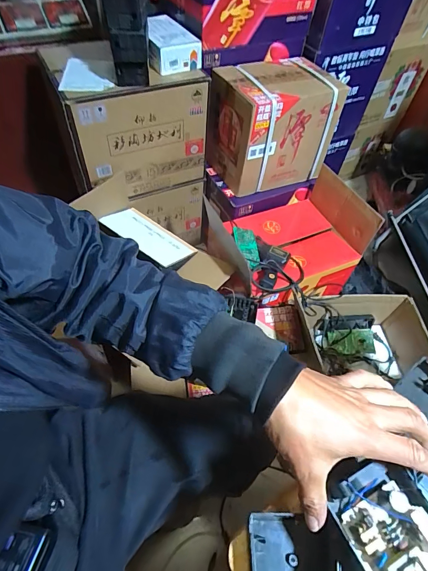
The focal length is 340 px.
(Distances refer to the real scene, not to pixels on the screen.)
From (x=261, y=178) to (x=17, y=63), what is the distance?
31.50 inches

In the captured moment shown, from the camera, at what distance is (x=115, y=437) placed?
516mm

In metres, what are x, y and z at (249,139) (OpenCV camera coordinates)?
(0.096, -0.396, 0.912)

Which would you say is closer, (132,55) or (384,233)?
(132,55)

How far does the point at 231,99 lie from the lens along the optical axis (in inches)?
35.70

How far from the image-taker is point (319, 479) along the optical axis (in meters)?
0.287

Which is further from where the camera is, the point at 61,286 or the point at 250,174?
the point at 250,174

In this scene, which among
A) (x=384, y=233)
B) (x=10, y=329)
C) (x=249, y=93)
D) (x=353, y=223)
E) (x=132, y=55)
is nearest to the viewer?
(x=10, y=329)

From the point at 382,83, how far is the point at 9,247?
1.566 metres

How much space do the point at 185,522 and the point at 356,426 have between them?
748 millimetres

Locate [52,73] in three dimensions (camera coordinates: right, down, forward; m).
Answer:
(-0.406, -0.531, 0.839)

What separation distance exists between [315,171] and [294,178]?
3.54 inches

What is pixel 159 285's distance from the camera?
0.336 meters

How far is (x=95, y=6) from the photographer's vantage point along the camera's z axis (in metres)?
0.998

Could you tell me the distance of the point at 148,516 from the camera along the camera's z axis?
0.481 m

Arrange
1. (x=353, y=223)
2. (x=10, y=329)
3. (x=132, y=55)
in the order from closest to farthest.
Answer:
1. (x=10, y=329)
2. (x=132, y=55)
3. (x=353, y=223)

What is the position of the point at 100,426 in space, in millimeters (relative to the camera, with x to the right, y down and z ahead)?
(-178, 221, 523)

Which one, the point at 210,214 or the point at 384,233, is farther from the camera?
the point at 384,233

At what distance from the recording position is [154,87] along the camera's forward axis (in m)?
0.839

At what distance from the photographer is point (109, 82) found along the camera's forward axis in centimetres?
81.5

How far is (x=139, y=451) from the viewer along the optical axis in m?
0.502

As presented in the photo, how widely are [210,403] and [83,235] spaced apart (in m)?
0.391

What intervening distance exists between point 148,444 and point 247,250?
0.599 meters
